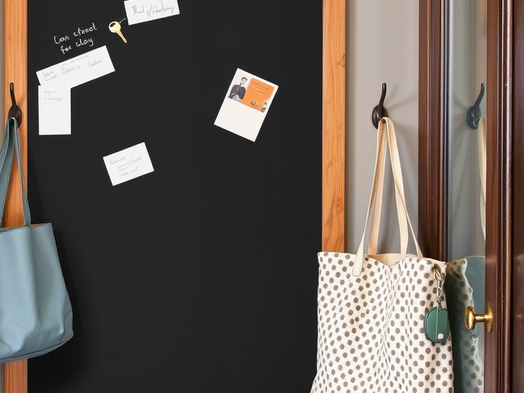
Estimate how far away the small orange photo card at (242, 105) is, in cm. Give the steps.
Endpoints: (258, 77), (233, 133)
Physical size ~ 17.7 cm
Size in the image = sqrt((258 - 233)**2 + (133 - 77)**2) = 61 px
Focal length ~ 700 px
Distance from the camera = focal length * physical size / size in the image = 700 * 17.7 / 61 = 203.1 cm
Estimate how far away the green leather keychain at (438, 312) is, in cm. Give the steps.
Endpoints: (436, 265), (436, 343)
Physical size ~ 18.7 cm
Size in the image = 343 - 265 = 78 px
Distance from the camera = focal length * physical size / size in the image = 700 * 18.7 / 78 = 167.8 cm
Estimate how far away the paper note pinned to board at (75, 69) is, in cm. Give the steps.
Endpoints: (40, 85), (110, 58)
Physical size ~ 21.6 cm
Size in the image = sqrt((110 - 40)**2 + (85 - 58)**2) = 75 px
Distance from the camera = focal length * physical size / size in the image = 700 * 21.6 / 75 = 201.6 cm
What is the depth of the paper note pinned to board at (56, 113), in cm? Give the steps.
Endpoints: (54, 87), (54, 134)
Physical size ~ 13.6 cm
Size in the image = 134 - 87 = 47 px
Distance from the camera = focal length * physical size / size in the image = 700 * 13.6 / 47 = 202.6 cm
